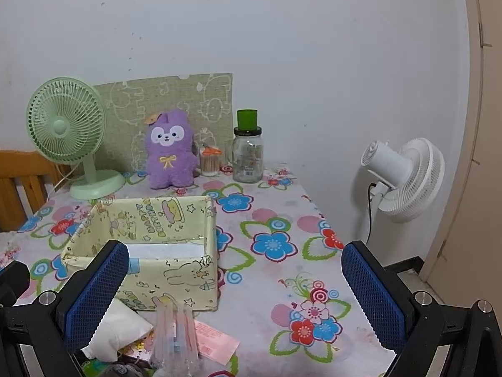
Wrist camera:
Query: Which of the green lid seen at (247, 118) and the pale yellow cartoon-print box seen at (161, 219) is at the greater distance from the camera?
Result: The green lid.
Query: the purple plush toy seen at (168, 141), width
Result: 121 mm.
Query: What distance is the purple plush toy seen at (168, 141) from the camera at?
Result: 654 mm.
